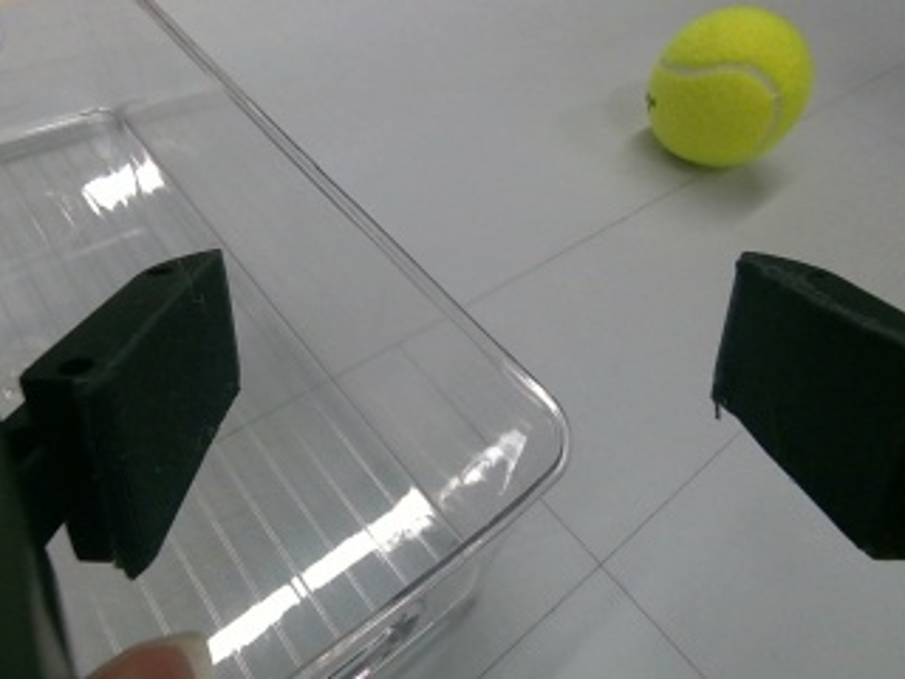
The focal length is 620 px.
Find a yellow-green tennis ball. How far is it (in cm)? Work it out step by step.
Position in the image: (731, 77)
Edge pixels: (678, 34), (780, 136)
Size in pixels = sqrt((780 - 678)^2 + (136 - 34)^2) = 144 px
Physical size ≈ 6.1 cm
Depth = focal length * physical size / size in pixels = 620 * 6.1 / 144 = 26.3 cm
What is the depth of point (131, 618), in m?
0.140
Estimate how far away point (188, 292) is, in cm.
8.6
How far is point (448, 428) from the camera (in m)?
0.183
